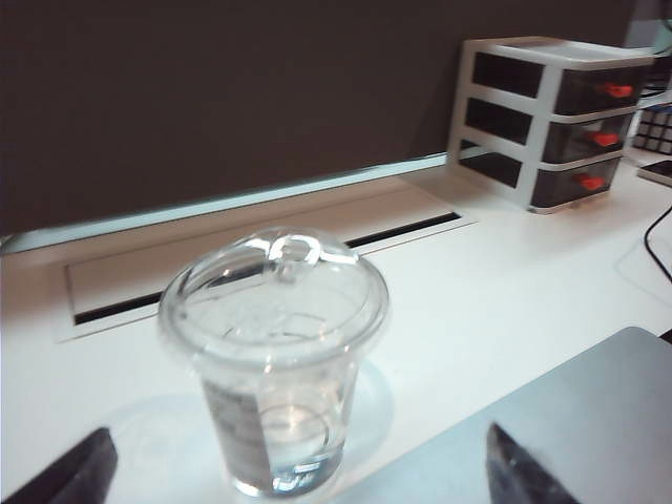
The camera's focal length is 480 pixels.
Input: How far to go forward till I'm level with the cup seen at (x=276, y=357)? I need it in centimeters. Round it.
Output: about 7 centimeters
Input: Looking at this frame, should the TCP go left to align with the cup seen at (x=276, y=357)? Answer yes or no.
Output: yes
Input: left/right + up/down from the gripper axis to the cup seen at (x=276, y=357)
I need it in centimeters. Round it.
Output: left 2 centimeters, down 4 centimeters
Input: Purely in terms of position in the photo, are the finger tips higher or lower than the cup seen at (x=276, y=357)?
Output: lower
